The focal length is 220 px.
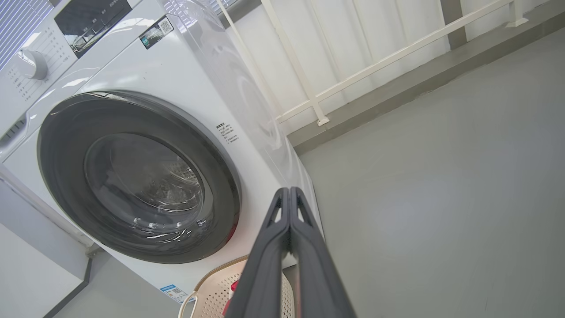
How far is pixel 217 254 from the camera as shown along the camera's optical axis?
67.4 cm

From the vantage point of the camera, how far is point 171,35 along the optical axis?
389mm

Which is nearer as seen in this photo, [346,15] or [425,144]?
[425,144]

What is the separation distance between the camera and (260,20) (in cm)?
119.5

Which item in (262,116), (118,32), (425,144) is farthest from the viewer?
(425,144)

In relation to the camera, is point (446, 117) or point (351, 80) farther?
point (351, 80)

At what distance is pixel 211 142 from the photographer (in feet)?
1.49

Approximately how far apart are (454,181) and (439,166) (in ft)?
0.29

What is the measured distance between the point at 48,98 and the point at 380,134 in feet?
3.97

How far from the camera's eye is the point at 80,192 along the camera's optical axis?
0.55m

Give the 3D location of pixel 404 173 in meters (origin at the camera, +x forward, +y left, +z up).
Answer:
(0.794, -0.458, 0.009)

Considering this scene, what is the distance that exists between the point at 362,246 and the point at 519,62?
3.887 ft

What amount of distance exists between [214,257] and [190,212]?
0.551 feet

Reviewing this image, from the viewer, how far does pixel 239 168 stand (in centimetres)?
52.2

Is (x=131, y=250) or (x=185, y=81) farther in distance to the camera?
(x=131, y=250)

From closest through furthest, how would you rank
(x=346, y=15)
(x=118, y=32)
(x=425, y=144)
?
(x=118, y=32)
(x=425, y=144)
(x=346, y=15)

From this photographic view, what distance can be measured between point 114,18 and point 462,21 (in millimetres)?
1643

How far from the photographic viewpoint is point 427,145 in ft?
2.78

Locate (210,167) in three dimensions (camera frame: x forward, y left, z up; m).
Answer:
(0.476, 0.155, 0.019)

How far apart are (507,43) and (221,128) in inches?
60.04

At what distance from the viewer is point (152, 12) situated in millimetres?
373

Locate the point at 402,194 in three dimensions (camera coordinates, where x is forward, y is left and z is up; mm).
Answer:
(727, -411, -62)

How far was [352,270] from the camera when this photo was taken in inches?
23.82
